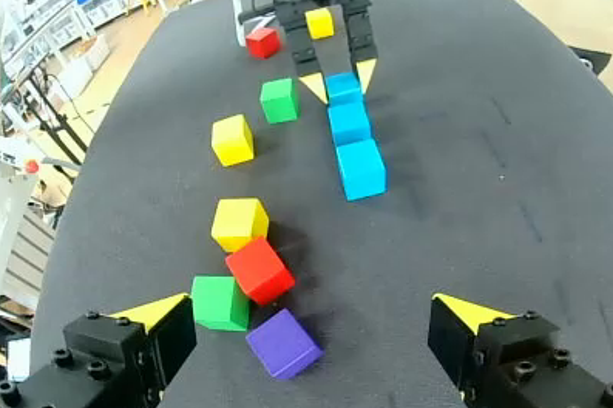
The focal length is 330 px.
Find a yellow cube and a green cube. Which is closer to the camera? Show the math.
Yellow cube: pixel (232, 142), depth ~ 27.2 cm
Green cube: pixel (218, 300), depth ~ 18.4 cm
Comparison: 18.4 < 27.2
Answer: green cube
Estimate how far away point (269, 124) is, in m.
0.316
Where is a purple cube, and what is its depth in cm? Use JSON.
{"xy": [280, 343], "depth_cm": 16.3}
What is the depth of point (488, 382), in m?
0.063
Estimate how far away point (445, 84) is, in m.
0.312
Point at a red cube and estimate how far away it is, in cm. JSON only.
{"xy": [260, 272], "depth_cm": 19.2}
